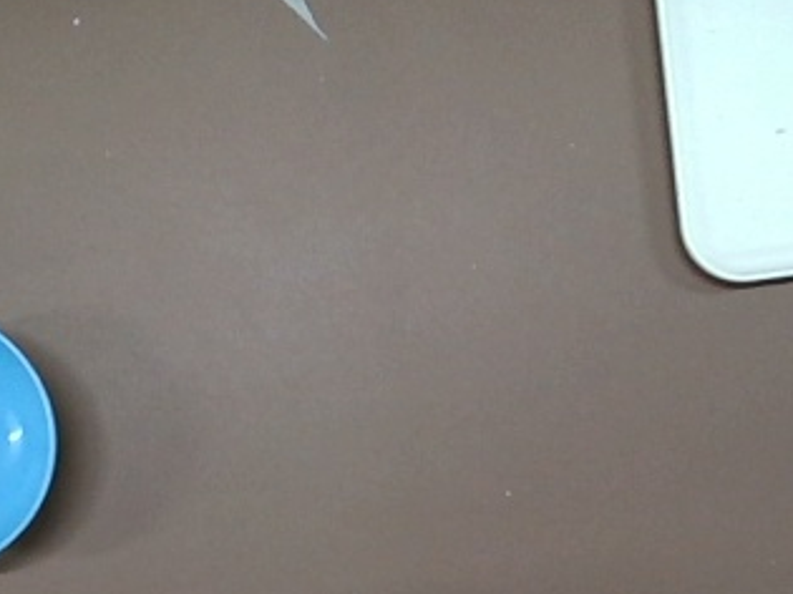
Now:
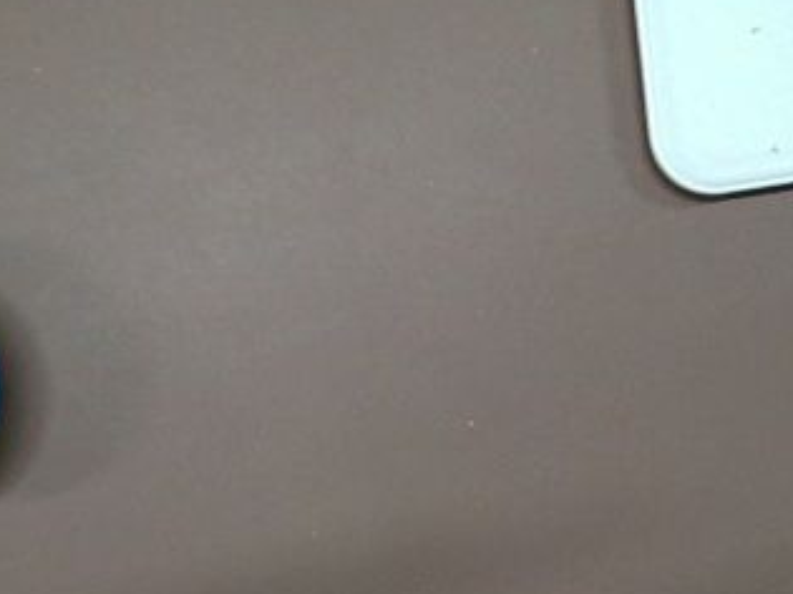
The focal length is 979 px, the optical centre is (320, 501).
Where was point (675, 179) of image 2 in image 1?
[705, 267]
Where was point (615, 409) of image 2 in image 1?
[646, 482]
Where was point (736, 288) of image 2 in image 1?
[763, 370]
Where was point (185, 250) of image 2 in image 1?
[239, 323]
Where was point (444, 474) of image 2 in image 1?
[481, 541]
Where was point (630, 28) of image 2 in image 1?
[663, 127]
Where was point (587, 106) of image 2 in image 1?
[622, 198]
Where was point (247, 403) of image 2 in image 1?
[294, 469]
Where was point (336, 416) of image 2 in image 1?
[378, 483]
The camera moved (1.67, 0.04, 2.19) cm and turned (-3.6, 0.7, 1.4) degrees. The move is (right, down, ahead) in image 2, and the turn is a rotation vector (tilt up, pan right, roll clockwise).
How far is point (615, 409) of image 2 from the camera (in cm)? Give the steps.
Same point in image 1: (646, 482)
Lens distortion: small
Corrected for the turn = (646, 482) rotated by (3.6, -0.7, -1.4) degrees = (633, 413)
Disparity in x = 633 - 615 = 18 px
Pixels from centre = 633 - 320 = 313 px
Depth = (focal length · move right - pixels from centre · move ahead) / disparity = (979 · 1.67 - 313 · 2.19) / 18 = (1634.93 - 685.47) / 18 = 949.46 / 18 = 52.7 cm
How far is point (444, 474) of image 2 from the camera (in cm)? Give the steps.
Same point in image 1: (481, 541)
Lens distortion: small
Corrected for the turn = (481, 541) rotated by (3.6, -0.7, -1.4) degrees = (469, 476)
Disparity in x = 469 - 444 = 25 px
Pixels from centre = 469 - 320 = 149 px
Depth = (focal length · move right - pixels from centre · move ahead) / disparity = (979 · 1.67 - 149 · 2.19) / 25 = (1634.93 - 326.31) / 25 = 1308.62 / 25 = 52.3 cm
